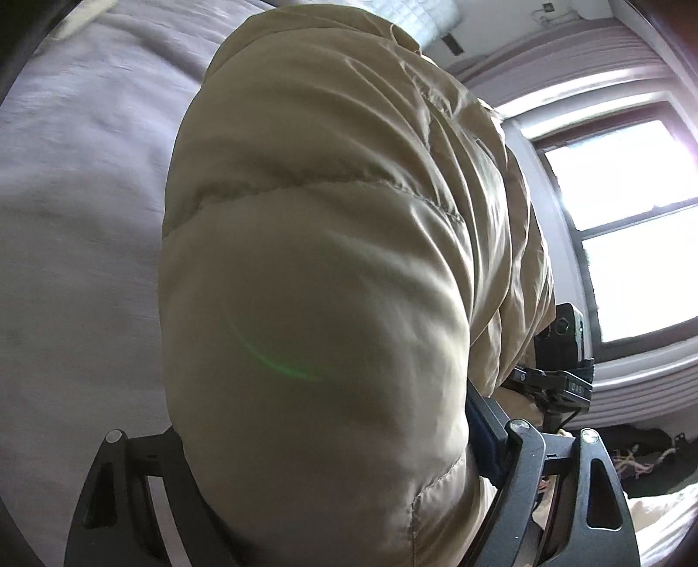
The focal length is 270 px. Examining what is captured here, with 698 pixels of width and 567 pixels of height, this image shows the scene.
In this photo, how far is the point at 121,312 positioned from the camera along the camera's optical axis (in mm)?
155

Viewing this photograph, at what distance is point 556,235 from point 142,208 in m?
1.749

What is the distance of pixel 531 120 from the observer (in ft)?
3.732

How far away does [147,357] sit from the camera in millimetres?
165

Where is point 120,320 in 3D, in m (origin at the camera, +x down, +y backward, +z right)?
(0.018, -0.153, -0.181)

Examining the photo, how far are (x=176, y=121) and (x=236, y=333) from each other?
1.021ft

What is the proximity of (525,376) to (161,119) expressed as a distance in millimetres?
482

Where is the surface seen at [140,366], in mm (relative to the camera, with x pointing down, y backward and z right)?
(54, -158, -164)

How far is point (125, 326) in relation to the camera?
15.5cm

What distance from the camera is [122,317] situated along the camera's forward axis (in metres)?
0.155

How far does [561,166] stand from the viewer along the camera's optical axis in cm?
118.3

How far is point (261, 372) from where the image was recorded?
52 millimetres

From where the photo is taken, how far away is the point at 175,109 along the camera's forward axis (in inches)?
8.09

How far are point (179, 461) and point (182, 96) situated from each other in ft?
1.205
